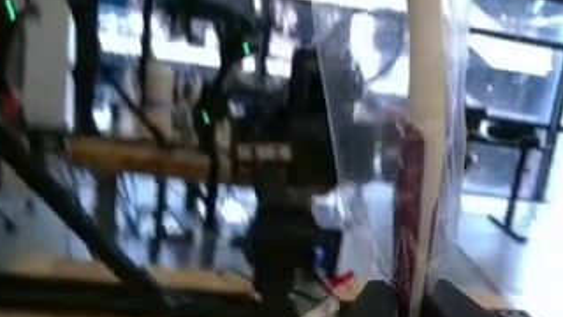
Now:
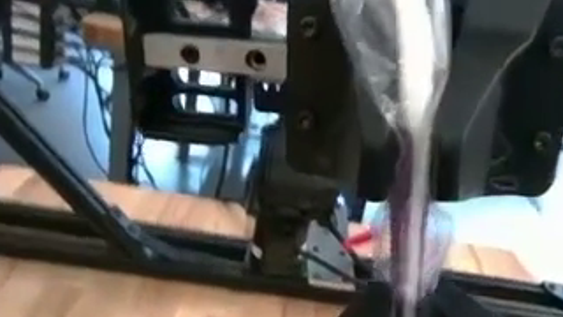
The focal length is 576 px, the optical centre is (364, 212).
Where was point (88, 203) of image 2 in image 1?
[125, 265]
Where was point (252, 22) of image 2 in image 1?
moved
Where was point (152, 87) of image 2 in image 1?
moved
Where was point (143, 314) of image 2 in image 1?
out of view
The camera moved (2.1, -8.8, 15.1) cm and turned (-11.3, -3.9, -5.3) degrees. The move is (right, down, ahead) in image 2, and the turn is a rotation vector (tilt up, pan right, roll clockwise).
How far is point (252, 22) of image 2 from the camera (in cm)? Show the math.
Match in image 1: it moved, so can't triangulate
Depth by eye ≈ 18.1 cm
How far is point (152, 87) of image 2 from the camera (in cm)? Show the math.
Match in image 1: it moved, so can't triangulate
Depth by eye ≈ 17.8 cm
